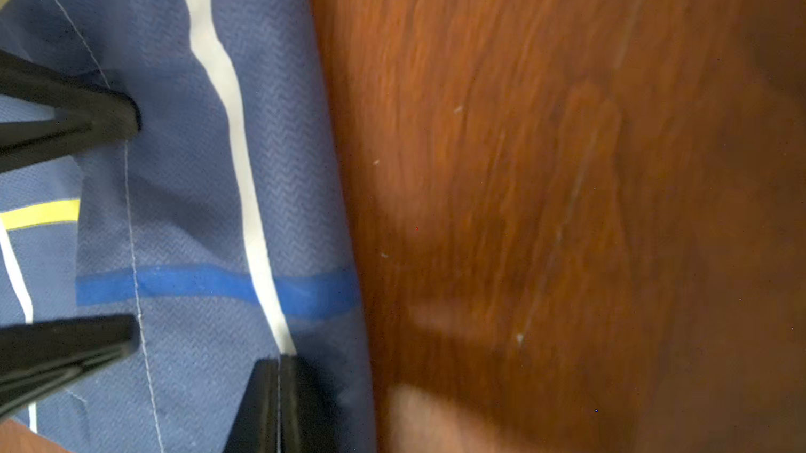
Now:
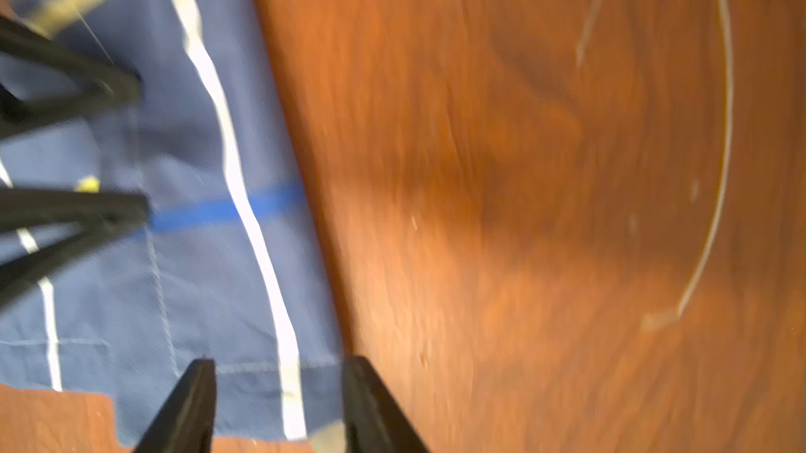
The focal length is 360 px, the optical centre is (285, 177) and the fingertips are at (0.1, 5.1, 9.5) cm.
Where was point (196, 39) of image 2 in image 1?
[205, 22]
